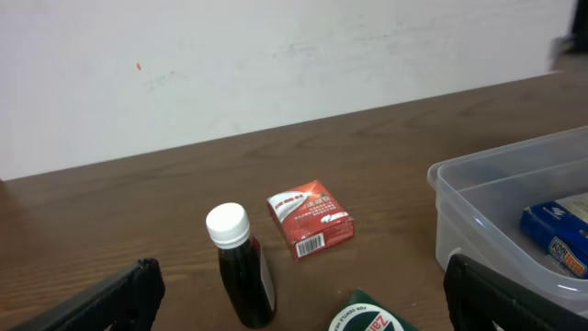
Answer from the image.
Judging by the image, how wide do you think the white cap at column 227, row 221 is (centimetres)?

around 2.8 centimetres

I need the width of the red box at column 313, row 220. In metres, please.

around 0.069 metres

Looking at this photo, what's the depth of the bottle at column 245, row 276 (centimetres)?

around 23.1 centimetres

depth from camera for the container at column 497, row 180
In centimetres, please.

around 26.9 centimetres

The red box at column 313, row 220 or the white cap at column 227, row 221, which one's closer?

the white cap

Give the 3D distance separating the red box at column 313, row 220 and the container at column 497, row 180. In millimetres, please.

around 177 millimetres

